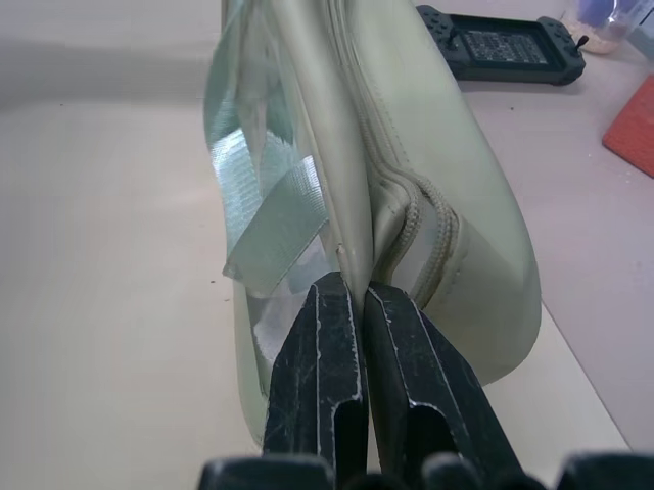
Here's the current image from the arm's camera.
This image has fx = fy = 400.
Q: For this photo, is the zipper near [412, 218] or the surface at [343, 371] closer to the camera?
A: the surface at [343, 371]
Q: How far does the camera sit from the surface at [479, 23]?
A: approx. 45.3 cm
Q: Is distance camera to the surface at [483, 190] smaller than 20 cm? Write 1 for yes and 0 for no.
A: 1
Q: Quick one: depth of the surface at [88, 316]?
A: approx. 22.4 cm
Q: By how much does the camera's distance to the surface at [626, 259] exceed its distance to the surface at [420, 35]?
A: approx. 19.1 cm
